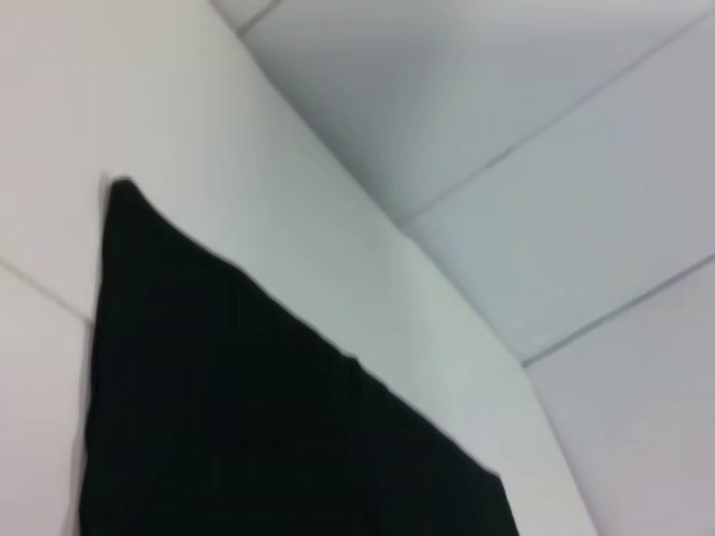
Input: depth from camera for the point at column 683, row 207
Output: about 103.5 cm
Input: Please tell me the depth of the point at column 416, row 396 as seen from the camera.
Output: about 66.0 cm
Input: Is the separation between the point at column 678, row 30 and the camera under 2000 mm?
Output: yes
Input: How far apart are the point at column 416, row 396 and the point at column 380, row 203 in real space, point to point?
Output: about 40.3 cm
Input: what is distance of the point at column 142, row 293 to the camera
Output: about 37.4 cm
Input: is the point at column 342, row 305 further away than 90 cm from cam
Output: no
